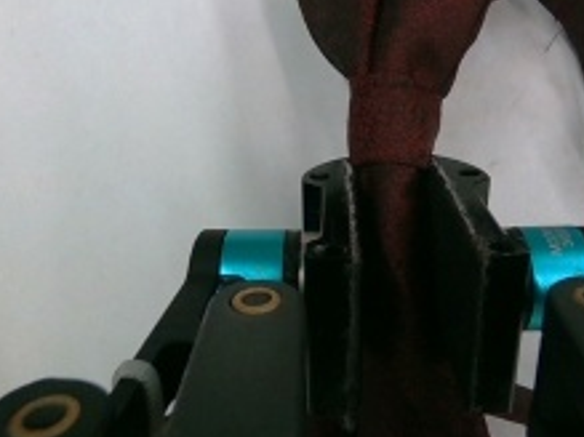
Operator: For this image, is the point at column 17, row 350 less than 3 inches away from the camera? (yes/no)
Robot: no
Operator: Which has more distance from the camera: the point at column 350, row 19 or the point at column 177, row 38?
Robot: the point at column 177, row 38
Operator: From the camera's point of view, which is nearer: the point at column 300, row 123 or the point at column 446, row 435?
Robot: the point at column 446, row 435
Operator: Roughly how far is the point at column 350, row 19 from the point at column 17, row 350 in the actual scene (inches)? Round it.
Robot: 4 inches
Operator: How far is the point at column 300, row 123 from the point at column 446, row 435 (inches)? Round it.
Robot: 3 inches
